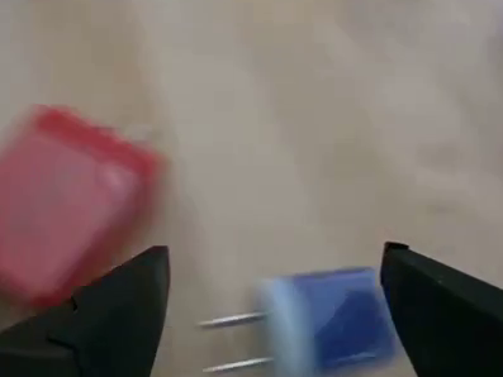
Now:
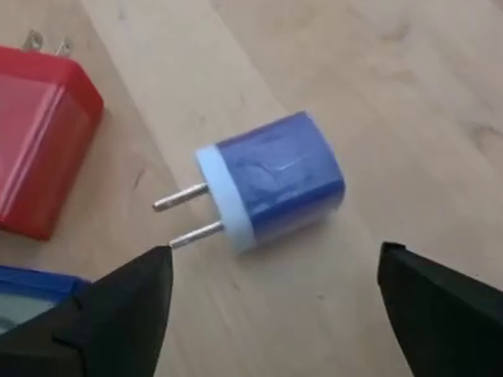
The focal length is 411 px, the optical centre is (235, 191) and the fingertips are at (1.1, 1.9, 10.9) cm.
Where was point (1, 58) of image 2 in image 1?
[84, 135]
